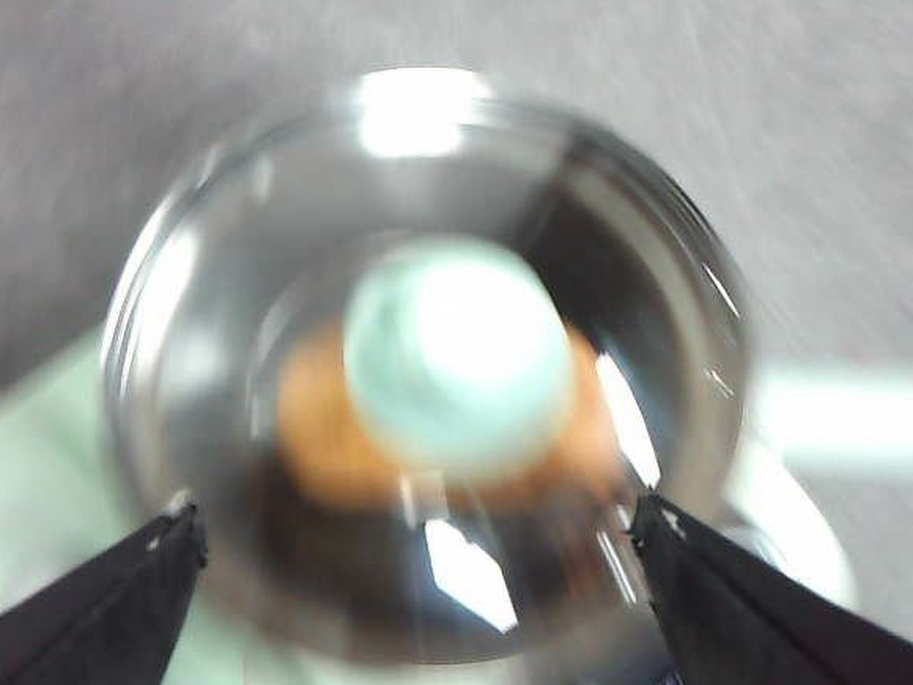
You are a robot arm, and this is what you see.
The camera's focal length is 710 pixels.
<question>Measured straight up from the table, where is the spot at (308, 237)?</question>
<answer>It's 12.9 centimetres up.</answer>
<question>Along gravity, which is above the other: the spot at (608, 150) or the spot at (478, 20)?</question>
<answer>The spot at (608, 150) is higher.</answer>
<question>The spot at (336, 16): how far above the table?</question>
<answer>It's 0.0 centimetres up.</answer>
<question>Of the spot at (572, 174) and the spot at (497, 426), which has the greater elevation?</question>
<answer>The spot at (497, 426) is higher.</answer>
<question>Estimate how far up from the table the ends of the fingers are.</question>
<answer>The drop is 18.5 centimetres.</answer>
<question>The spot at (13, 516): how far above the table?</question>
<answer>Its height is 8.9 centimetres.</answer>
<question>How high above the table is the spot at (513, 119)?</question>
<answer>Its height is 14.0 centimetres.</answer>
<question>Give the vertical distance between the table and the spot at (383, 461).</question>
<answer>It's 12.8 centimetres up.</answer>
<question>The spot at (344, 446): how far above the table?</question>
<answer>It's 12.8 centimetres up.</answer>
